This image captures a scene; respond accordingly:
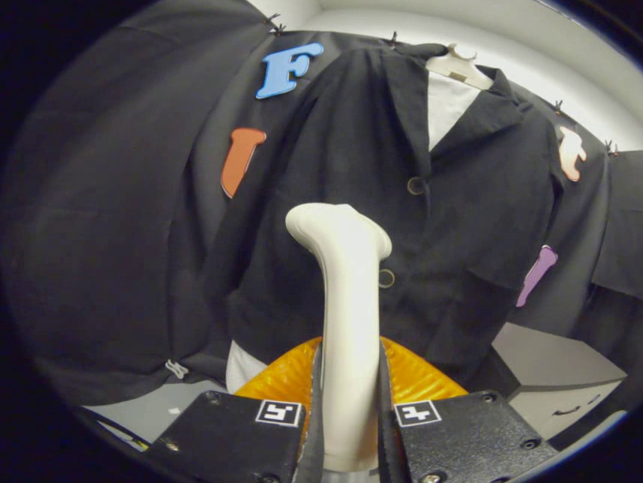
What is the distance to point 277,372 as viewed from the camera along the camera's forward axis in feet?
0.319

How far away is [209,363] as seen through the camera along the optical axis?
43.94 inches

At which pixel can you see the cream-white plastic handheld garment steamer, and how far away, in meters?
[348, 306], 0.122 meters

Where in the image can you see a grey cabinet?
[554,378]

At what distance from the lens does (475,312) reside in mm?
229

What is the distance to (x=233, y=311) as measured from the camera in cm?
28.7

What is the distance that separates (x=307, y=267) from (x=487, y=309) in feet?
0.702

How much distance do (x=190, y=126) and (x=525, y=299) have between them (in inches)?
56.42

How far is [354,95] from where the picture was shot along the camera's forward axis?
0.257 metres

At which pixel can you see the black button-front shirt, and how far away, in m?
[453,193], 0.239 m

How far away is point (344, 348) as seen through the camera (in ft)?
0.356

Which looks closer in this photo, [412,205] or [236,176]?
[412,205]

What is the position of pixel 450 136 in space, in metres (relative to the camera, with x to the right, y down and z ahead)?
(0.142, -0.141, 0.229)

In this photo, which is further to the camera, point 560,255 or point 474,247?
point 560,255

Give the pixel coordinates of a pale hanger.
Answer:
[461, 65]

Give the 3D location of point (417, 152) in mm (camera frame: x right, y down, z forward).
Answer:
(101, -112, 236)

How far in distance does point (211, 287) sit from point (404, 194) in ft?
0.903

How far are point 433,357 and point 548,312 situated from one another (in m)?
0.897

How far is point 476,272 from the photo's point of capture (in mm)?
229

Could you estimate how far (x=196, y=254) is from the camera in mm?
875

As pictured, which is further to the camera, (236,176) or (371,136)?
(236,176)
